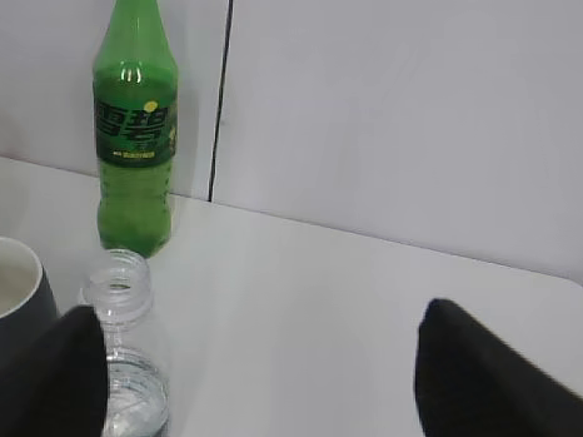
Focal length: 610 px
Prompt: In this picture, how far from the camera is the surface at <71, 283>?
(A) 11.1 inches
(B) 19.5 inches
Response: B

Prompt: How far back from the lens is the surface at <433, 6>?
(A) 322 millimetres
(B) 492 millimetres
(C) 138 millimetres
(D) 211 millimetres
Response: B

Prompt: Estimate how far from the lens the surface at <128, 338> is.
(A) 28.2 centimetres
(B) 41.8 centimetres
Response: A

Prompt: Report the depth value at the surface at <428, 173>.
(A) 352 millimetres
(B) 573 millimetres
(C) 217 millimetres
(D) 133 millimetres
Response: B

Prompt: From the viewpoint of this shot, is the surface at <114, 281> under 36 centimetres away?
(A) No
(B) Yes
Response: B

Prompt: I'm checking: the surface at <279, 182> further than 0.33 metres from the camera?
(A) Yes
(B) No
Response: A

